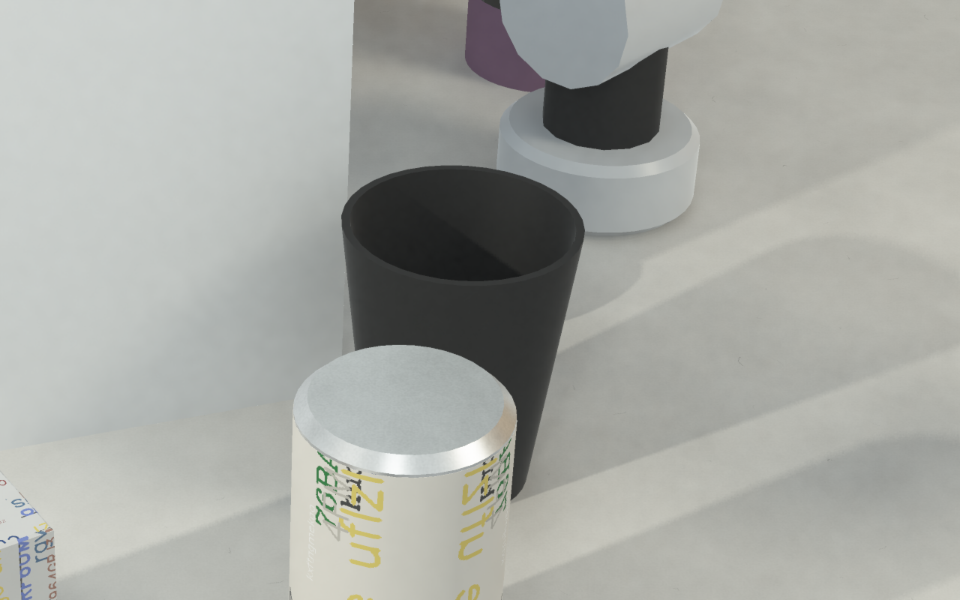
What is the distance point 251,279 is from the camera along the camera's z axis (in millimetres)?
852

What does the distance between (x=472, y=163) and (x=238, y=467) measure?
263 millimetres

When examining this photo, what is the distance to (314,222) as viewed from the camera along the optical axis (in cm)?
85.0

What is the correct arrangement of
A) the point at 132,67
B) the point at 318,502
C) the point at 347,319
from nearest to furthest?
the point at 318,502, the point at 132,67, the point at 347,319

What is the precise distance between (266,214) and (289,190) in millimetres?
12

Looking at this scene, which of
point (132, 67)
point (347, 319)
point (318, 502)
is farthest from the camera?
point (347, 319)

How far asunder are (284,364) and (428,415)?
219mm

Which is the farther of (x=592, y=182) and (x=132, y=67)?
(x=592, y=182)

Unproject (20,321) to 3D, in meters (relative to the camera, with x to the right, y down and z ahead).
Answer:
(-0.165, 0.008, 0.823)

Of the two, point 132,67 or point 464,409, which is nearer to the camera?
point 464,409

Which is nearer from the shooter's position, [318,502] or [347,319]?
[318,502]

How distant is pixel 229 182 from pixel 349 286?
0.06 m

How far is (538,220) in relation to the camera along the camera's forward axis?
829mm

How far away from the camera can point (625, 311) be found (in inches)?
37.74

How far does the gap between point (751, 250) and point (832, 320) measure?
0.206ft

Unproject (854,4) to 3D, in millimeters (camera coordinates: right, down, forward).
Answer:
(204, -161, 1248)

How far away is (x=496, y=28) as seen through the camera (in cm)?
112.2

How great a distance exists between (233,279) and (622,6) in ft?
0.70

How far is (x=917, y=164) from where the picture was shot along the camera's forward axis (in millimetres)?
1089

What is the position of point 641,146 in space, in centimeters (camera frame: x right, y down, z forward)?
(7.1, -6.8, 101.2)

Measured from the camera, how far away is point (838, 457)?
2.875ft

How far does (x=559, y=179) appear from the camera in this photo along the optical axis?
1.00 metres

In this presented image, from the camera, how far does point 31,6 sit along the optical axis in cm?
76.3
